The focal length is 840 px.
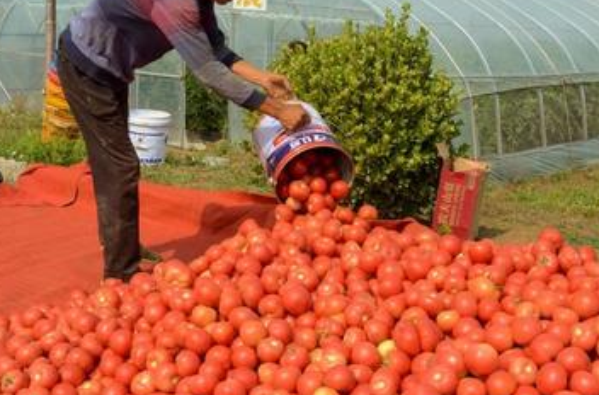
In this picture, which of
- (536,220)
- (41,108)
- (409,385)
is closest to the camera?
(409,385)

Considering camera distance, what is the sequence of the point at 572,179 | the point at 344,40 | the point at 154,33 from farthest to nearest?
the point at 572,179, the point at 344,40, the point at 154,33

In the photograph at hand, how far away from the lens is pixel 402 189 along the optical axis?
24.9 feet

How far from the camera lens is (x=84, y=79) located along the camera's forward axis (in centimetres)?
520

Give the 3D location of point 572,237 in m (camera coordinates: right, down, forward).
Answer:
(2.89, 0.43, 8.72)

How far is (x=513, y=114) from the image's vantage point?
1280 centimetres

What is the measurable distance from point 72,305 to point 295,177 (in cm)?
157

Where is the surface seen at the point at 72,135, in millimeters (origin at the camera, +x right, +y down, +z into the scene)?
(-3106, -858, 11844)

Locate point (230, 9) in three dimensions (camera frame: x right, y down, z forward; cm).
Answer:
(-111, -305, 1370)

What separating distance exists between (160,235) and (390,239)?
304 cm

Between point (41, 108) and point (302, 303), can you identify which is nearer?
point (302, 303)

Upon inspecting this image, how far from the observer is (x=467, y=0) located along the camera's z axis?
14.9 m

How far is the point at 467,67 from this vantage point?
12268mm

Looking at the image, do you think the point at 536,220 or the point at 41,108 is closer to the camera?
the point at 536,220

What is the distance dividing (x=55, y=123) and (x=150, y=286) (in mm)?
8018

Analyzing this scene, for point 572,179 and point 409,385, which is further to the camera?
point 572,179

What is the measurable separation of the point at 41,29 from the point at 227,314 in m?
14.3

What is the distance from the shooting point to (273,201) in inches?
289

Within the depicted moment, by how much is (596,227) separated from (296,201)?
5.54 metres

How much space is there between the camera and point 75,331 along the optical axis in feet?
13.7

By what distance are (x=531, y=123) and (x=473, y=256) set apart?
964 cm

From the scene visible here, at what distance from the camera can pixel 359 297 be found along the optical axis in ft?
12.2

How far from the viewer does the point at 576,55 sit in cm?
1510
